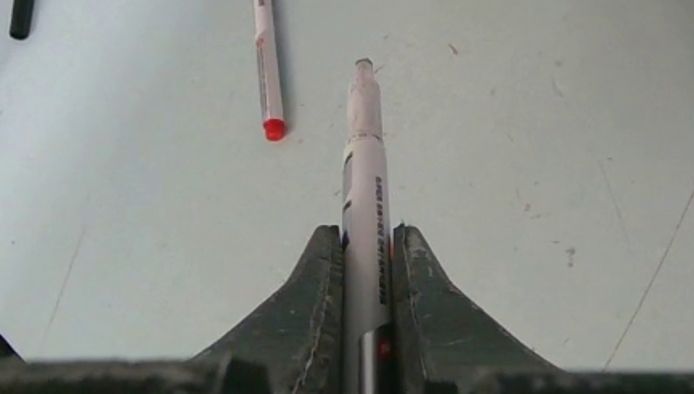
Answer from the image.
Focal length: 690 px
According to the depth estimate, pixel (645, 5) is 27.9 cm from the camera.
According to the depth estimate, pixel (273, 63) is 34.9 cm from the camera.
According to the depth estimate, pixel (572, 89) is 28.2 cm from the camera.
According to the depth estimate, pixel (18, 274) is 39.2 cm from the camera.
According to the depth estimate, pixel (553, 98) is 28.4 cm from the camera.
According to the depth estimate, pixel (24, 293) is 38.5 cm from the camera.
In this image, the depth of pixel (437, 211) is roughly 29.2 cm.
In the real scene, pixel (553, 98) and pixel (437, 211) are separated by 6.8 cm, point to point.
